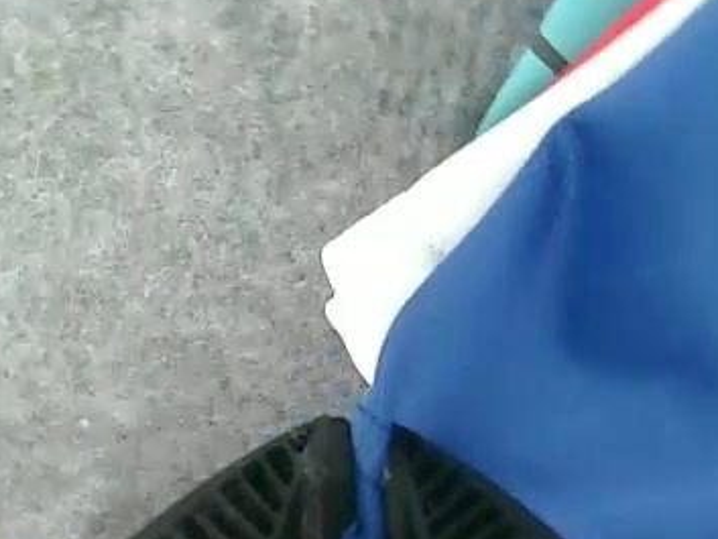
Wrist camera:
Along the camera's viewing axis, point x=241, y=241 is 215 millimeters out.
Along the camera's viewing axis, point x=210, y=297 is 220 millimeters out.
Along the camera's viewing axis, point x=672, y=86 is 138 millimeters out.
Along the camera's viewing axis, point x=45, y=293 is 223 millimeters out.
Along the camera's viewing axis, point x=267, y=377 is 227 millimeters out.
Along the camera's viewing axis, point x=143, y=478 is 240 millimeters out.
